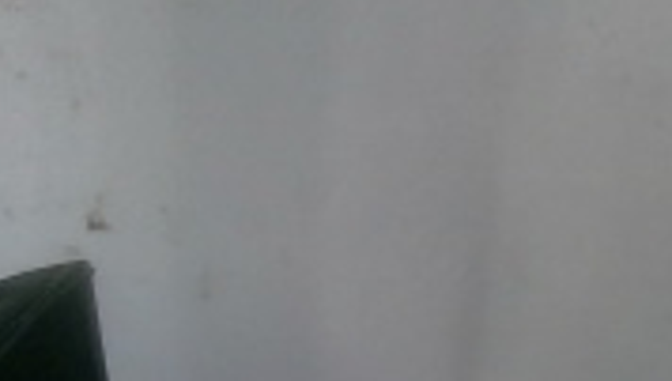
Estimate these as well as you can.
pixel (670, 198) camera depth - 250 millimeters.
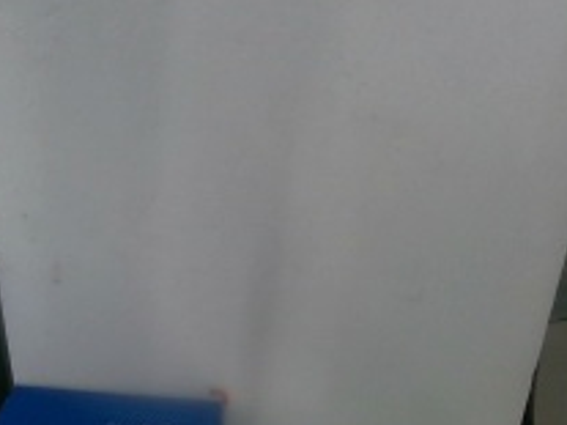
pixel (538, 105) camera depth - 245 millimeters.
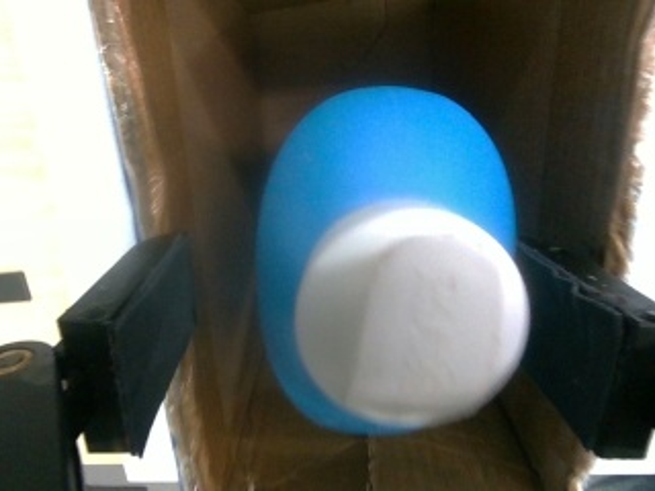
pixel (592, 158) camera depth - 94 millimeters.
